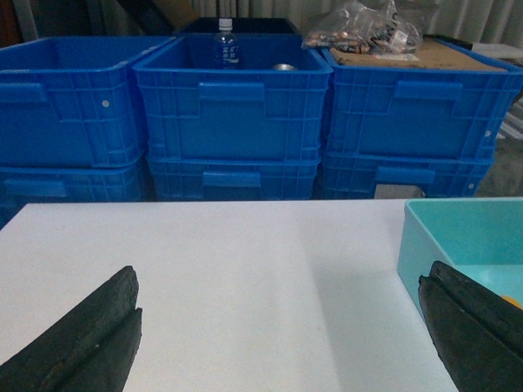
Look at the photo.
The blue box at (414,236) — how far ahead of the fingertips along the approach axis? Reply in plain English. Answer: Looks like 9.3 in.
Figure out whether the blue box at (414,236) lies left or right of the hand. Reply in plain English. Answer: Right, no doubt.
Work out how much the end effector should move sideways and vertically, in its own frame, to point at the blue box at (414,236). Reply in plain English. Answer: Shift 6.9 in to the right and 6.8 in down.
